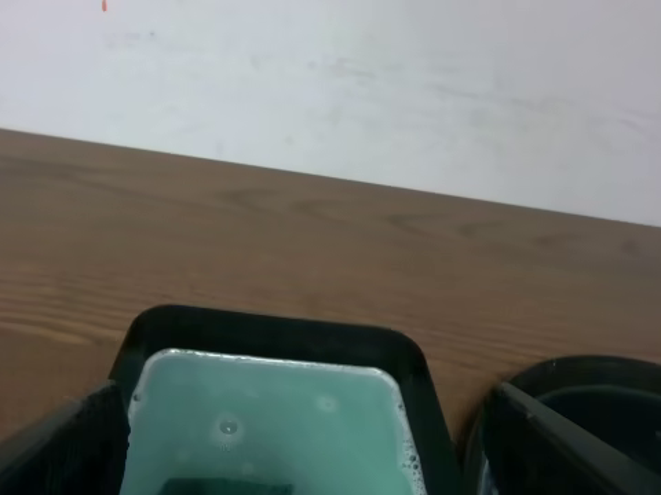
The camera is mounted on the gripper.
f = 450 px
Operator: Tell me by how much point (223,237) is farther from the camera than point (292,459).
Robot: ~0.185 m.
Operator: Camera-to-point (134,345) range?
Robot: ~0.273 m.
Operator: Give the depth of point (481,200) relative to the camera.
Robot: ~0.646 m.
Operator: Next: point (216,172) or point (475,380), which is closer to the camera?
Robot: Point (475,380).
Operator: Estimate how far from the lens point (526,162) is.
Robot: ~0.621 m.
